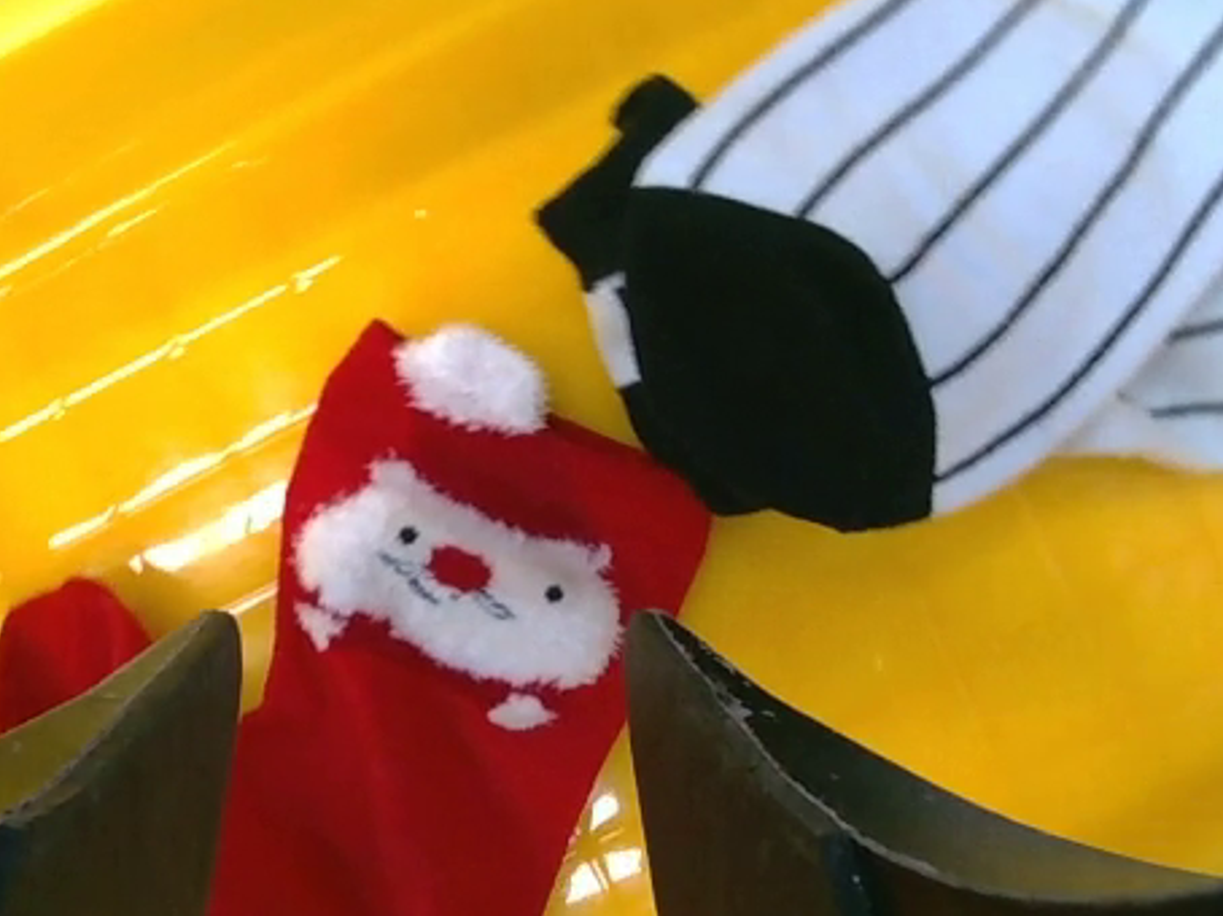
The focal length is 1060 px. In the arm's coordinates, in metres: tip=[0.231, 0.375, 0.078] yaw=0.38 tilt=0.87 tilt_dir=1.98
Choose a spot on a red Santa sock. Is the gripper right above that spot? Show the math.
Red Santa sock: pixel (432, 777)
Where the gripper would land: (443, 593)
Offset right in the picture ≈ -0.002 m
Offset up in the picture ≈ -0.034 m
Picture right, in the arm's axes = (cos(yaw), sin(yaw)) = (cos(0.38), sin(0.38)) = (0.929, 0.371)
Picture up, in the arm's axes = (-sin(yaw), cos(yaw)) = (-0.371, 0.929)
Move = offset right · picture right + offset up · picture up = -0.002 · (0.929, 0.371) + (-0.034) · (-0.371, 0.929) = (0.011, -0.032) m
New position = tip + move = (0.231, 0.375) + (0.011, -0.032) = (0.242, 0.343) m
Length of the move = √(0.011² + (-0.032)²) = 0.034 m
Lined up (within 0.02 m)? 0.034 ≥ 0.02, so no
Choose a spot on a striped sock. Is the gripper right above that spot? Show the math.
Striped sock: pixel (1025, 211)
Where the gripper would land: (443, 593)
Offset right in the picture ≈ 0.098 m
Offset up in the picture ≈ 0.067 m
Picture right, in the arm's axes = (cos(yaw), sin(yaw)) = (cos(0.38), sin(0.38)) = (0.929, 0.371)
Picture up, in the arm's axes = (-sin(yaw), cos(yaw)) = (-0.371, 0.929)
Move = offset right · picture right + offset up · picture up = 0.098 · (0.929, 0.371) + 0.067 · (-0.371, 0.929) = (0.066, 0.099) m
New position = tip + move = (0.231, 0.375) + (0.066, 0.099) = (0.297, 0.474) m
Length of the move = √(0.066² + 0.099²) = 0.119 m
Lined up (within 0.02 m)? 0.119 ≥ 0.02, so no
